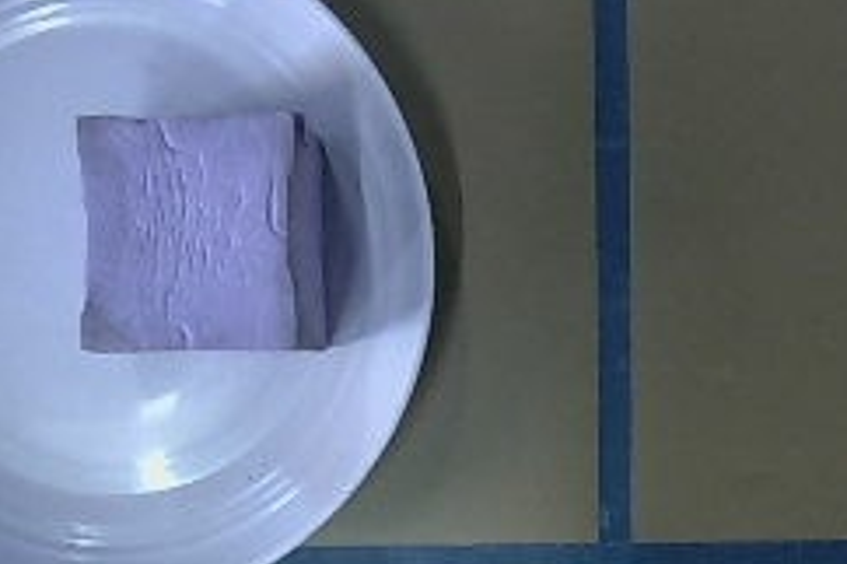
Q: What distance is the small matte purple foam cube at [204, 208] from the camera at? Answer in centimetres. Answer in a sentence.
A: Relative to the camera, the small matte purple foam cube at [204, 208] sits at a depth of 41.6 centimeters.
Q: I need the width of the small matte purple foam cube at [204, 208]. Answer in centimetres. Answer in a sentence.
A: The estimated width of the small matte purple foam cube at [204, 208] is 6.0 centimeters.
